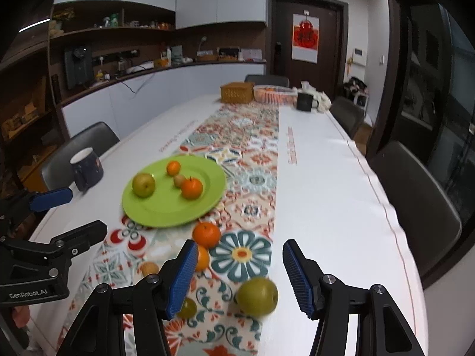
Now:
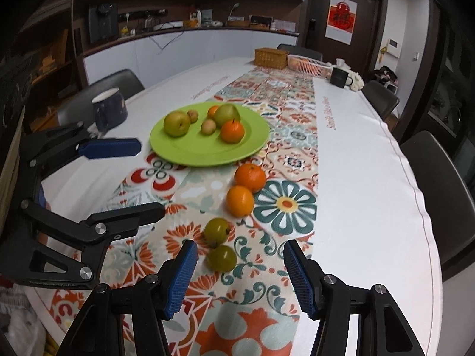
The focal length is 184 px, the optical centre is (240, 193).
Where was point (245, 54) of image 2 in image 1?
[214, 90]
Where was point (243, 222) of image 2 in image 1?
[202, 275]
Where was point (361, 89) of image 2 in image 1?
[328, 109]
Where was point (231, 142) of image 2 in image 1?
[191, 199]
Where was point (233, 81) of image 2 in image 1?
[199, 126]
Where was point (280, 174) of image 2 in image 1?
[237, 224]
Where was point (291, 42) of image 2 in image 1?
[258, 71]
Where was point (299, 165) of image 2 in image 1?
[255, 212]
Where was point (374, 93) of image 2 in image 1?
[341, 110]
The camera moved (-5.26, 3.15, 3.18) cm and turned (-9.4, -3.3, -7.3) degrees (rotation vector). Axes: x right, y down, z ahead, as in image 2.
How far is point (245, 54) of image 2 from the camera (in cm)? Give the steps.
In image 1: (214, 90)
Lens distortion: too large to triangulate
Depth ~ 160.9 cm
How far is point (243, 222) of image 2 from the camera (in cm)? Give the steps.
In image 1: (202, 275)
Lens distortion: too large to triangulate
Depth ~ 21.9 cm
